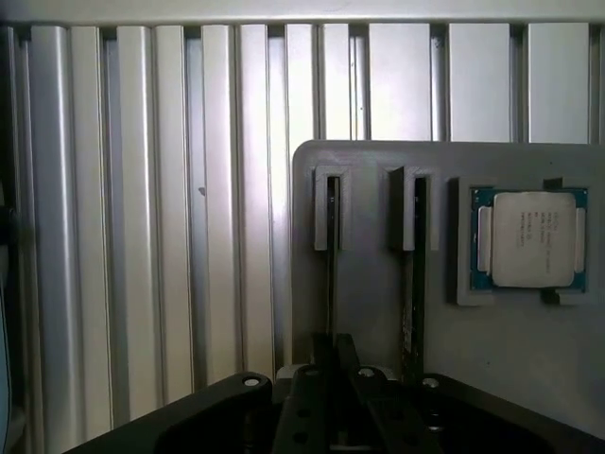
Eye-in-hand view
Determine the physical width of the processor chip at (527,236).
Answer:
about 2.0 inches
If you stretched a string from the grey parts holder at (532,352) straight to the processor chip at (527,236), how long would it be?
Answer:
about 2.3 inches
